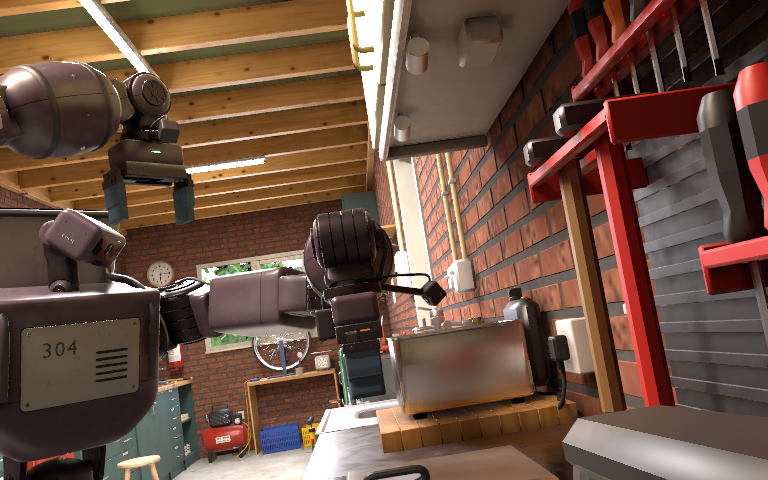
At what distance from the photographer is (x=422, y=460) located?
0.972 metres

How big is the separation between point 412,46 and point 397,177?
10.107ft

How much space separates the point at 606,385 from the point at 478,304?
53.29 inches

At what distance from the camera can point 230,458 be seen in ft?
24.259

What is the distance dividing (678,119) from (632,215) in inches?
3.50

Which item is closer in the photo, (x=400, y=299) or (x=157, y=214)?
(x=400, y=299)

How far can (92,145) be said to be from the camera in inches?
36.98

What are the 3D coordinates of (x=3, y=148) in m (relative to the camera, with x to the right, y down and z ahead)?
(-2.718, -0.654, 4.972)

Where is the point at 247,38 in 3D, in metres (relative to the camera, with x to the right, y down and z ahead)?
(-0.676, -0.998, 3.449)

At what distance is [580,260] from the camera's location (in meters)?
0.681

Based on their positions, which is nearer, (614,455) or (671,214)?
(614,455)

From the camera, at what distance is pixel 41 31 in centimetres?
339.4

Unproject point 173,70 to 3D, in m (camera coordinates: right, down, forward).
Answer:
(-1.197, -0.964, 3.958)

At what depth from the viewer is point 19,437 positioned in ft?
3.629

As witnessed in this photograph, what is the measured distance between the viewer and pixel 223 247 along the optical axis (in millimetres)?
8038

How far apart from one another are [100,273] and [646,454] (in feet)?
4.586

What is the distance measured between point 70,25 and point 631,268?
136.43 inches

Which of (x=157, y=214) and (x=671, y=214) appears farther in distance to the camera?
(x=157, y=214)

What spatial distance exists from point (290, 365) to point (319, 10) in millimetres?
4958

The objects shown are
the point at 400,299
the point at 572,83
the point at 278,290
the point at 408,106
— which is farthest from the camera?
the point at 400,299

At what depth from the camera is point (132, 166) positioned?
3.209ft

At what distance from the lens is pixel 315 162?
6154 millimetres

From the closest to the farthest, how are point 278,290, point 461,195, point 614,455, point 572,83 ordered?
point 614,455 < point 572,83 < point 278,290 < point 461,195
